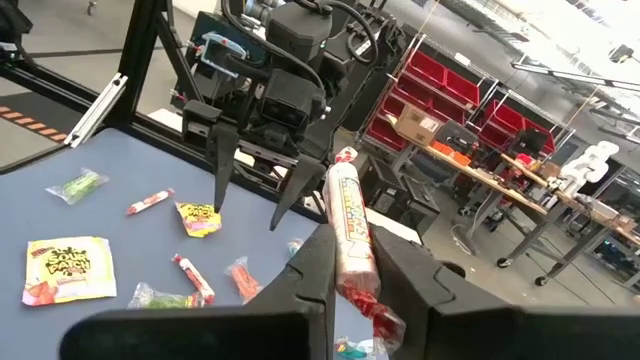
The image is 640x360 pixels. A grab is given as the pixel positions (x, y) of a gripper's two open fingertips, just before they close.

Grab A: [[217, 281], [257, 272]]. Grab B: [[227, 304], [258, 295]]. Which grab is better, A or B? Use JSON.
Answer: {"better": "A", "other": "misses"}

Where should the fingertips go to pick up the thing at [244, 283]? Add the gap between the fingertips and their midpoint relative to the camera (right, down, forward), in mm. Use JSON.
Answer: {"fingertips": [[227, 259], [252, 299]], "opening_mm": 73, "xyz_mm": [-114, 133, 446]}

